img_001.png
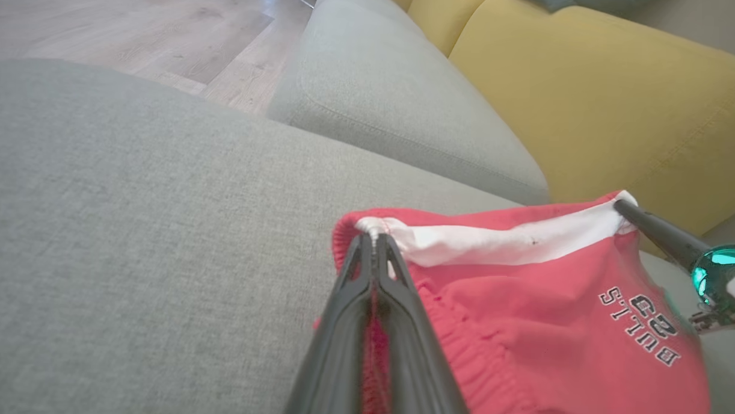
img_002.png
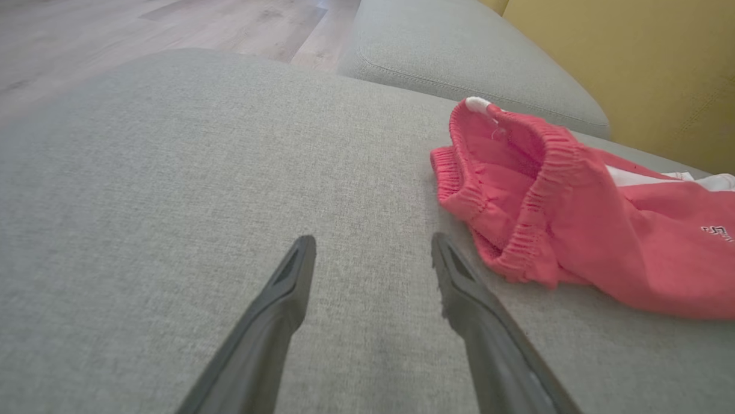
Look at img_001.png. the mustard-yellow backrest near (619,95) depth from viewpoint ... 22.0 inches
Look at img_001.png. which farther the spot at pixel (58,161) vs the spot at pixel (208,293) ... the spot at pixel (58,161)
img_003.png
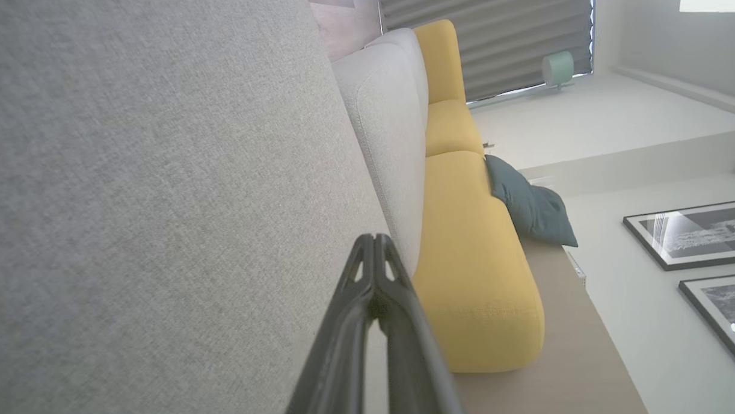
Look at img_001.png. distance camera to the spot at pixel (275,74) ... 50.8 inches
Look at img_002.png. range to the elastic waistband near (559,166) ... 5.7 inches
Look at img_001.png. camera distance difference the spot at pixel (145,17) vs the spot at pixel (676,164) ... 28.7 inches
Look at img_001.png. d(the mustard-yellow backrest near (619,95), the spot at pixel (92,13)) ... 65.2 inches
